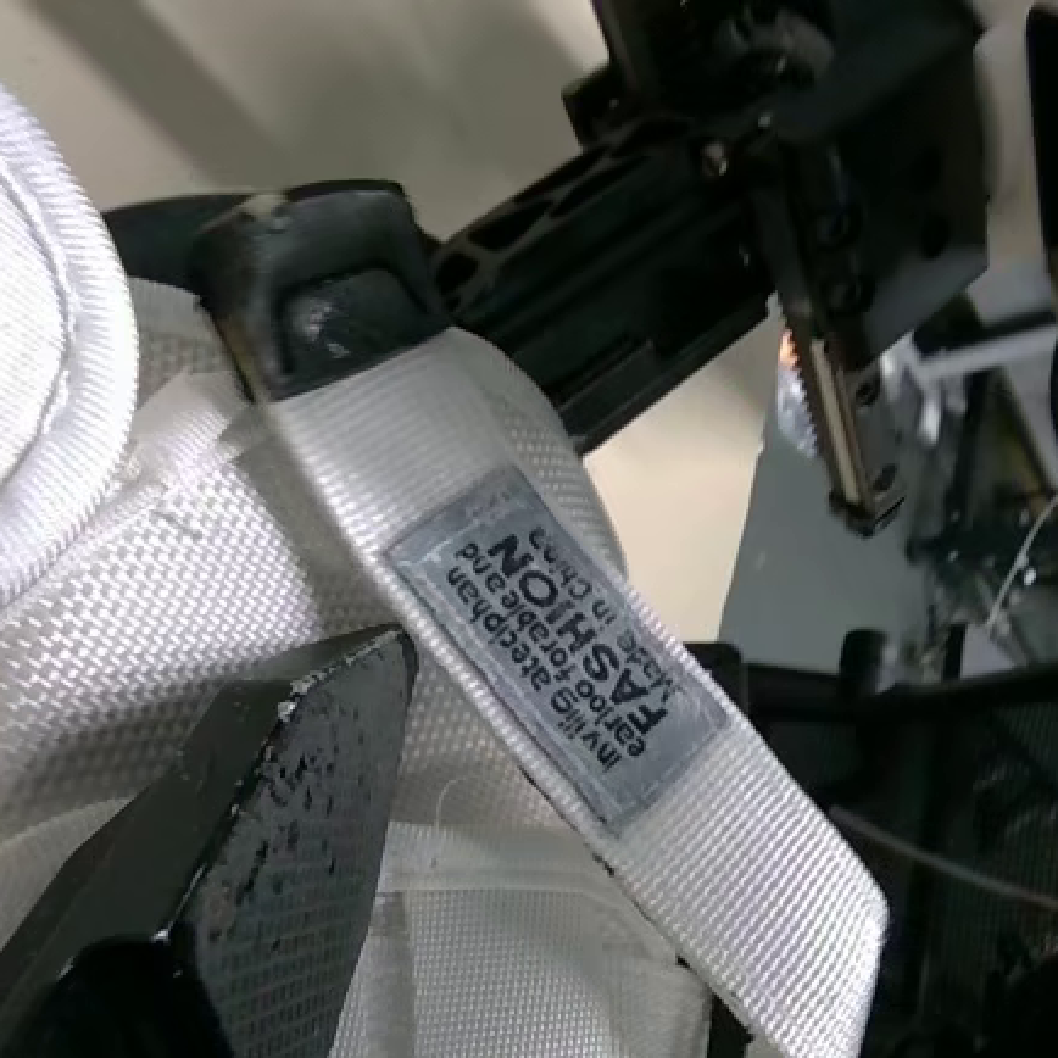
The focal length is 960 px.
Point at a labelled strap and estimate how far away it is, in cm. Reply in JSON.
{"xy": [591, 710], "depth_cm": 9.8}
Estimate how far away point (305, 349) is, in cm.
9.6
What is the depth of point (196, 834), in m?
0.062
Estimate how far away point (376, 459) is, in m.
0.098
